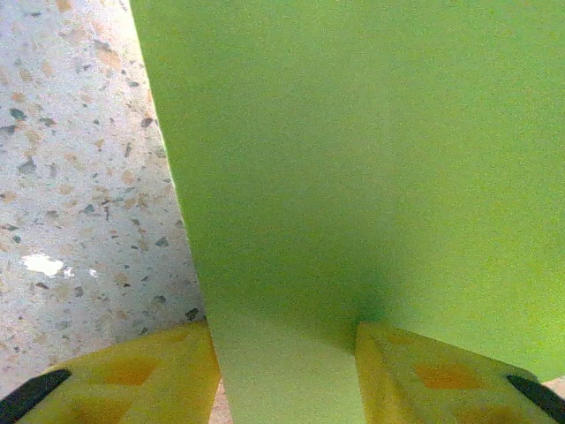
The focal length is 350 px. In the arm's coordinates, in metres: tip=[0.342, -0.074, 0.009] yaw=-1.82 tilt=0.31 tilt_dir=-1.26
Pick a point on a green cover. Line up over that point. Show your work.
Green cover: pixel (365, 152)
Spot straight below the gripper: (287, 337)
Gap right in the picture ≈ 0.016 m
Gap up in the picture ≈ 0.051 m
Picture right, in the arm's axes = (cos(yaw), sin(yaw)) = (cos(-1.82), sin(-1.82)) = (-0.247, -0.969)
Picture up, in the arm's axes = (-sin(yaw), cos(yaw)) = (0.969, -0.247)
Move = gap right × picture right + gap up × picture up = 0.016 × (-0.247, -0.969) + 0.051 × (0.969, -0.247) = (0.045, -0.028) m
Target = tip + move = (0.342, -0.074) + (0.045, -0.028) = (0.387, -0.102) m
Length of the move = √(0.045² + (-0.028)²) = 0.053 m
Lined up before moving (within 0.02 m)? 0.053 ≥ 0.02, so no
